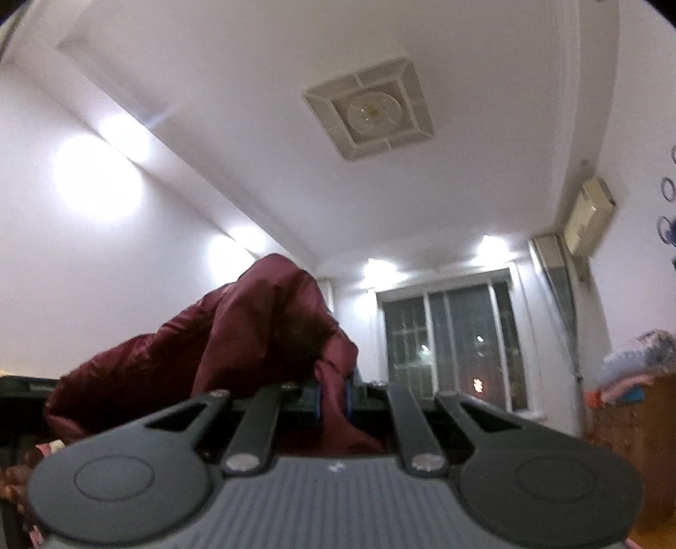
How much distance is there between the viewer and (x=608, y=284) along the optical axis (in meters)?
1.634

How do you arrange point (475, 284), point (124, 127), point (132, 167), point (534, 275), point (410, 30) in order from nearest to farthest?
point (410, 30), point (124, 127), point (132, 167), point (534, 275), point (475, 284)

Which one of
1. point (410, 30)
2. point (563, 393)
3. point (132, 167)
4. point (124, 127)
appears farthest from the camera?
point (563, 393)

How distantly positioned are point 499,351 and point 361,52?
7.703 feet

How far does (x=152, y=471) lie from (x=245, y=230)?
235.6cm

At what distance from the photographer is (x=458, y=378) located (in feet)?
7.996

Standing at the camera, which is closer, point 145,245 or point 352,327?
point 145,245

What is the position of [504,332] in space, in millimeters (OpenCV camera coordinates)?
(1386, 310, 2372)

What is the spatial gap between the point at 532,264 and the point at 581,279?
468mm

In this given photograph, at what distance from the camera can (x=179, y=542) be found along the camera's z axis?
0.108 ft

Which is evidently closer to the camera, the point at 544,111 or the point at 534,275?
the point at 544,111

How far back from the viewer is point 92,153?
1.224 m

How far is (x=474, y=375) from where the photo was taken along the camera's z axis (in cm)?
238.1

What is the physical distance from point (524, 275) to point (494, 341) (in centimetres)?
61.6

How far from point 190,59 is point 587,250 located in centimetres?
283.0

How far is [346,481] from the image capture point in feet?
0.165

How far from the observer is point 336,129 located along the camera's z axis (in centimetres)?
155.0

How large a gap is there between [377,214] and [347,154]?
633 mm

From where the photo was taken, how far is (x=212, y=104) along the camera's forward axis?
4.455ft

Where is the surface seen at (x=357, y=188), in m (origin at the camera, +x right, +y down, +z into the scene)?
(0.123, -0.715, 2.027)

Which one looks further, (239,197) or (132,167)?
(239,197)

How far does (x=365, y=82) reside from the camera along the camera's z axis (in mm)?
1285

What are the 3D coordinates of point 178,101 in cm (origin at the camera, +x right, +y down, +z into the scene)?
(-86.8, -104.6, 128.9)
